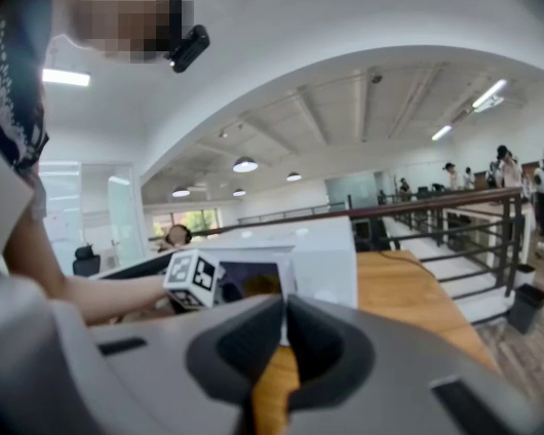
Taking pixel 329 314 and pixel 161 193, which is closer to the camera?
pixel 329 314

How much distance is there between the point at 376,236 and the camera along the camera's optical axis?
0.873 metres

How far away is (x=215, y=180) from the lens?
214.47 inches

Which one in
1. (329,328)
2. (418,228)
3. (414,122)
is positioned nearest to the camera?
(329,328)

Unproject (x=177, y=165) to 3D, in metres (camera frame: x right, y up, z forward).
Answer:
(-3.122, 1.698, 4.565)

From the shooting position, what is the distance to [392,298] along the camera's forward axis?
34.7 cm

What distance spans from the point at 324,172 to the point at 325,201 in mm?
984

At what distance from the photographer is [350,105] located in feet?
10.142

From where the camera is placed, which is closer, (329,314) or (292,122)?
(329,314)

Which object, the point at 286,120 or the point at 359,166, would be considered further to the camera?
the point at 359,166

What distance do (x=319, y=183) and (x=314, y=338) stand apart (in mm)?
5278

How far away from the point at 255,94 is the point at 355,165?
14.669 ft

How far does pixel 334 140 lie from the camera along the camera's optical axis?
4671mm

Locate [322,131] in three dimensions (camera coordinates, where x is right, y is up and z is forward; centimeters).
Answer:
(153.1, 265.8, 427.1)

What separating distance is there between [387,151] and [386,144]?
25.1 cm

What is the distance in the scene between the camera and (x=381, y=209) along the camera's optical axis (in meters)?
0.843

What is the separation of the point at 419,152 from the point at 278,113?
4.525 m

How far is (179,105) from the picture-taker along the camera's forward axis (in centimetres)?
168.7

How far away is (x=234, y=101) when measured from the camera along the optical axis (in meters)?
1.207

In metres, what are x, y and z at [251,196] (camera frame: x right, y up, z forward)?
(-0.736, 0.772, 5.626)

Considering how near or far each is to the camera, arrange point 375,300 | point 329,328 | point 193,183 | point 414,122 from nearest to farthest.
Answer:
point 329,328, point 375,300, point 414,122, point 193,183

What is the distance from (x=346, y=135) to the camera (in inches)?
173.91

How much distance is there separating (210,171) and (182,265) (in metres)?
5.491
